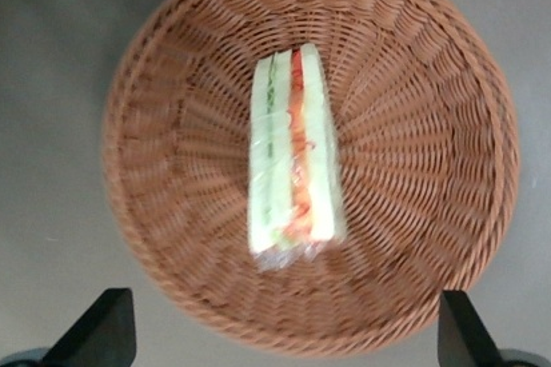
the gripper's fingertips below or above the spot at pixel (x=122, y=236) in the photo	Below.
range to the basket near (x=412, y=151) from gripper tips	24 centimeters.
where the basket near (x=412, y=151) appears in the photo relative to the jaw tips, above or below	Above.
